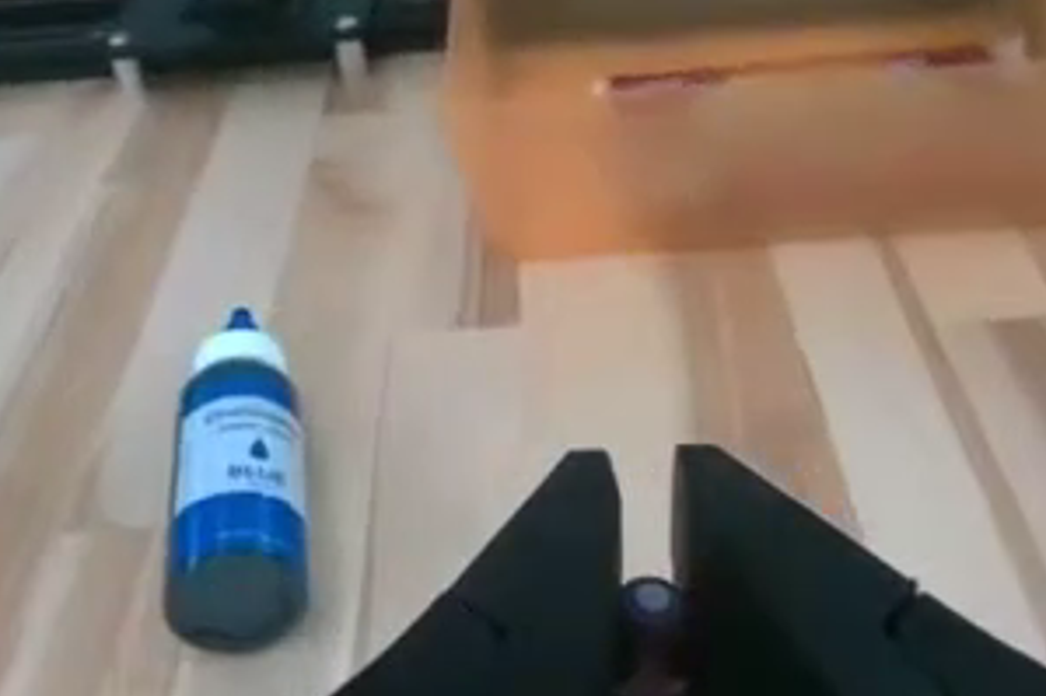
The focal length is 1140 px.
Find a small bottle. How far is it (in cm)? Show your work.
Position in the image: (236, 592)
Edge pixels: (176, 479), (302, 479)
Size in pixels = 302 − 176 = 126 px
Real size ≈ 3.1 cm
Depth = focal length × real size ÷ size in pixels = 1140 × 3.1 ÷ 126 = 28.0 cm
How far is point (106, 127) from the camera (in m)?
0.52
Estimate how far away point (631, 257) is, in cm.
40.8
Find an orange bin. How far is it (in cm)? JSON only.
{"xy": [967, 26], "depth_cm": 51.6}
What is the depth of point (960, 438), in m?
0.33
